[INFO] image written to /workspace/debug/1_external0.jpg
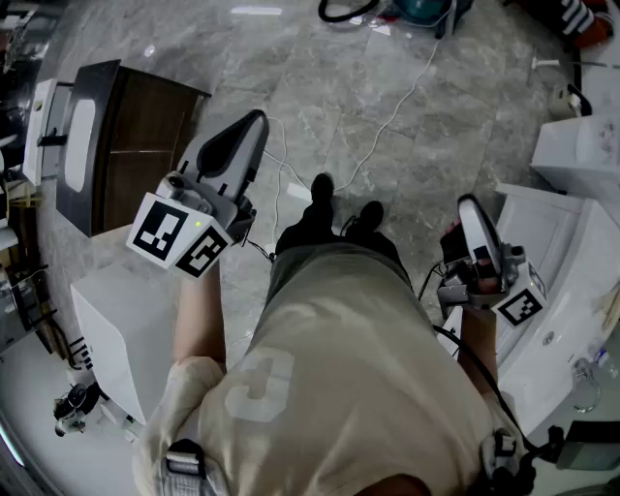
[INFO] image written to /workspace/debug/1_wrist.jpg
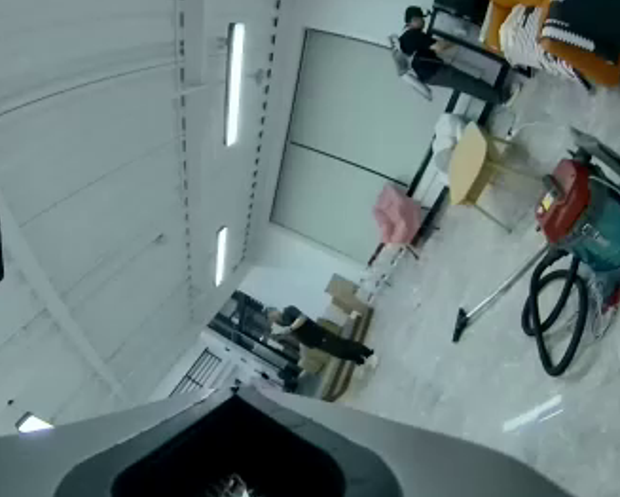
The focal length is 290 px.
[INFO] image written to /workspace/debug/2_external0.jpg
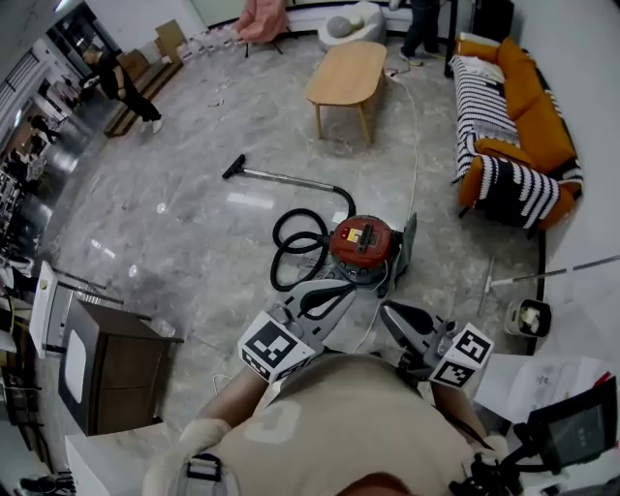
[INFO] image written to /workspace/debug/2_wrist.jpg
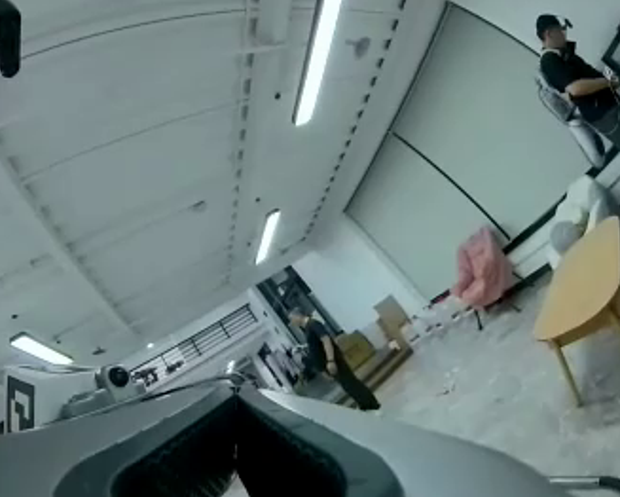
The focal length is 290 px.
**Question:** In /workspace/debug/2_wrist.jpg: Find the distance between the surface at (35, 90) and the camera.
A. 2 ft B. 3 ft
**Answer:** B.

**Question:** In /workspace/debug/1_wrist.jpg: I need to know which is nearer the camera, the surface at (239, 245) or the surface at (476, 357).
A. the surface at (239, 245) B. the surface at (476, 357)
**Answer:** B.

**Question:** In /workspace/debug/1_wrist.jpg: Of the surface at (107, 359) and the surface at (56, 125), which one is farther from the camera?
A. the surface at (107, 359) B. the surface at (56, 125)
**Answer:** A.

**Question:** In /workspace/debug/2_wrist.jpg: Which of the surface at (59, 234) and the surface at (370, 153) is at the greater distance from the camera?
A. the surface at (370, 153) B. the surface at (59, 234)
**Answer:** A.

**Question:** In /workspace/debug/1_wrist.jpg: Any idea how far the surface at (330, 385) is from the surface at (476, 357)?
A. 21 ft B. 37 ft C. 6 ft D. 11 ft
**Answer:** D.

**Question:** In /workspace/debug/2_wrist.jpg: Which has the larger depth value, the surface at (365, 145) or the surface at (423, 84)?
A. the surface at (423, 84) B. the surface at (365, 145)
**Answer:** B.

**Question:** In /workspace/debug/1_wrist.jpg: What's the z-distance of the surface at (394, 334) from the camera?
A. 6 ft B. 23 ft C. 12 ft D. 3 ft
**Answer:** C.

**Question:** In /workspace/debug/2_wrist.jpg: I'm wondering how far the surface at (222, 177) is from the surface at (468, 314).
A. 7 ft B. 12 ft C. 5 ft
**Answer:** B.

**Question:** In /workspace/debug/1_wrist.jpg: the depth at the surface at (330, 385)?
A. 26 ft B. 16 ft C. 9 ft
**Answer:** B.

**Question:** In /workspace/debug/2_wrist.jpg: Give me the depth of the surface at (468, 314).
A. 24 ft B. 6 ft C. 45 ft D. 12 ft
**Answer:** D.

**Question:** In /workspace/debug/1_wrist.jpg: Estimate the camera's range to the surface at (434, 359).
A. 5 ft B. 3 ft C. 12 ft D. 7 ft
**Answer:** D.

